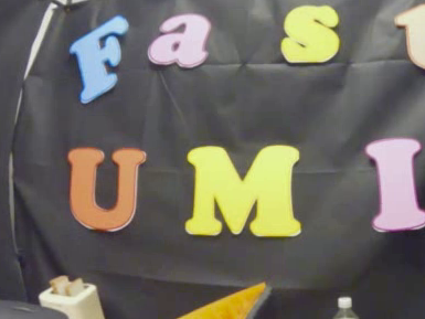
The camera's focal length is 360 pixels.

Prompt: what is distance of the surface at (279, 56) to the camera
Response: about 1.198 m

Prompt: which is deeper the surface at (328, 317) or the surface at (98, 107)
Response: the surface at (98, 107)

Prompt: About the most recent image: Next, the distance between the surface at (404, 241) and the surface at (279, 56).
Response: about 0.814 m

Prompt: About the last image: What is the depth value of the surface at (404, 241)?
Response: about 0.892 m

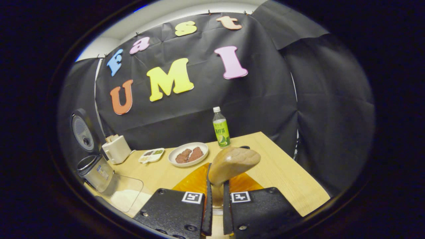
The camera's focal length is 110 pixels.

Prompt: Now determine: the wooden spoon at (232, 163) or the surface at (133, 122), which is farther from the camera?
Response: the surface at (133, 122)

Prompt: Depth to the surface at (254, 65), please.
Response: about 0.621 m

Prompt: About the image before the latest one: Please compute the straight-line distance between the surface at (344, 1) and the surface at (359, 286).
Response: about 1.158 m

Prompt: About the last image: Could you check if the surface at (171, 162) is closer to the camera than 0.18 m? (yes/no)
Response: no

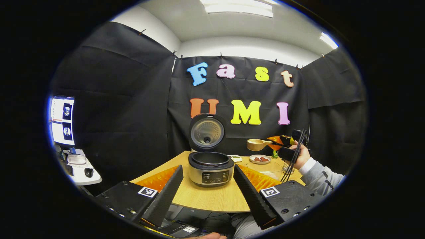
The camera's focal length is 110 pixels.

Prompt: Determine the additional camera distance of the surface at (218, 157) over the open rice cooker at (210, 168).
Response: about 0.154 m

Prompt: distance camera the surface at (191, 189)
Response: about 0.388 m

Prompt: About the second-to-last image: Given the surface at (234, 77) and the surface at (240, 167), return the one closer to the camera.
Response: the surface at (240, 167)

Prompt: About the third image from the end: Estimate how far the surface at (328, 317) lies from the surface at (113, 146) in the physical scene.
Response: about 0.959 m

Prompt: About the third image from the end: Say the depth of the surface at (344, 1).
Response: about 1.186 m

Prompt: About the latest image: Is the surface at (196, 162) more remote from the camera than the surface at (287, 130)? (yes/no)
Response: no

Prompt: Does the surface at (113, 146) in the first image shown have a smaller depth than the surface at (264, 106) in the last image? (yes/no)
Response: no

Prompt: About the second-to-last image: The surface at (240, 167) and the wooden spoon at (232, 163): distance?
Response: about 0.008 m

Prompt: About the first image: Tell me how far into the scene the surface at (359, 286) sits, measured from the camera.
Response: about 0.913 m

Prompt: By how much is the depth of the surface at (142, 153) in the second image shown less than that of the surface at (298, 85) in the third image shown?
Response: 0.314 m

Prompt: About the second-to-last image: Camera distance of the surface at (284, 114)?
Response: about 0.674 m

